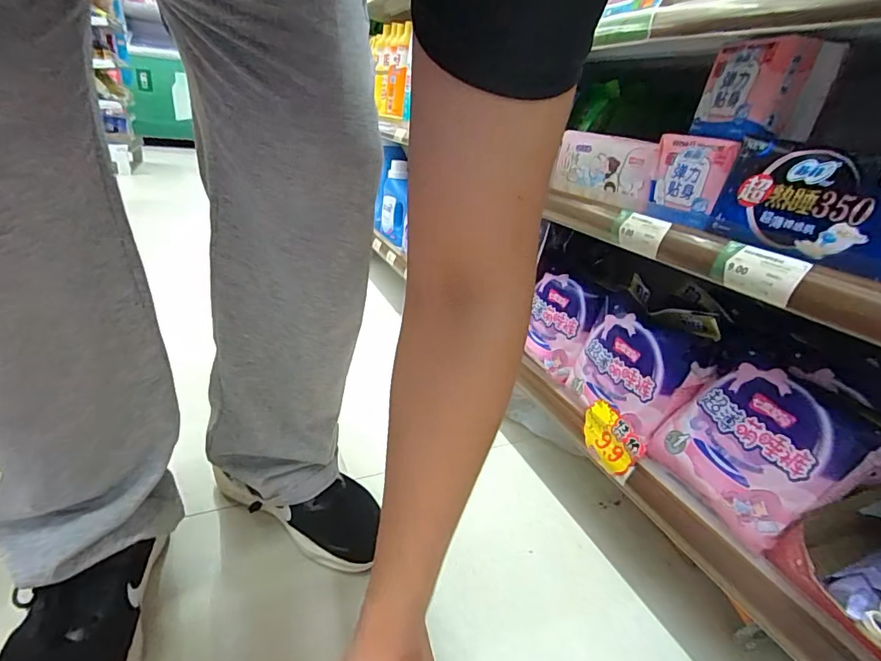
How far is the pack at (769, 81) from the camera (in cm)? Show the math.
Endpoints: (690, 132), (847, 44)
Actual size: about 18.0 cm
Size in the image = sqrt((847 - 690)^2 + (132 - 44)^2) = 180 px
Focal length: about 470 px
Distance = focal length * actual size / size in the image = 470 * 18.0 / 180 = 47.0 cm
